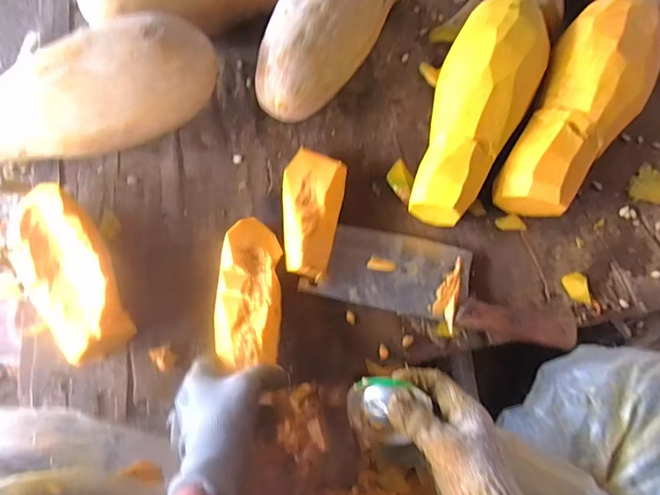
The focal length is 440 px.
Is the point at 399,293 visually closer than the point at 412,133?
Yes

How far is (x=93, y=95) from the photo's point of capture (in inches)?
18.50

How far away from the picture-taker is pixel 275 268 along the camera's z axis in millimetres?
505

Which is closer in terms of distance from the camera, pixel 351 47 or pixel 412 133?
pixel 351 47

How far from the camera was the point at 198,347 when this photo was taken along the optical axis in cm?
47.8

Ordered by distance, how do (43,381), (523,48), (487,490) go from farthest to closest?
1. (523,48)
2. (43,381)
3. (487,490)

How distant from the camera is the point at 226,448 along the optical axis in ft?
1.09

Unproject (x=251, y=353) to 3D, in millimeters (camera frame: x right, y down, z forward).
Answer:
(-78, 104, 431)

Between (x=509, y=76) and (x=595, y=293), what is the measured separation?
265 millimetres

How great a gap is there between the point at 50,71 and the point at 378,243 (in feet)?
1.39

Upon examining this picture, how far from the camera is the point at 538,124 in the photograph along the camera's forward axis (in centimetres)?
53.2

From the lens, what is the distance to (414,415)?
0.37 metres

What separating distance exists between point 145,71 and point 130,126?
6.4cm

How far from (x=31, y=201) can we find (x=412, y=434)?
0.49 m

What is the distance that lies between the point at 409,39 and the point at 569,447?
1.858 ft

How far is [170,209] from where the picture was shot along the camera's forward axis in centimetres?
54.8

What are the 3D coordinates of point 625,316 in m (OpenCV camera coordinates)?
(0.332, 0.078, 0.528)

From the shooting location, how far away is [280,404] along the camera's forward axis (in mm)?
552

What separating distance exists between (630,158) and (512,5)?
0.25 m

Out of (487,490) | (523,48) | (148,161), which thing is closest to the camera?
(487,490)

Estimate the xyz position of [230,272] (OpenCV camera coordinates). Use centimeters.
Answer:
(-11.3, 2.8, 48.9)

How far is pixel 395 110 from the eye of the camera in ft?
2.05

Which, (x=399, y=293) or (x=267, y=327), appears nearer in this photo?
(x=267, y=327)
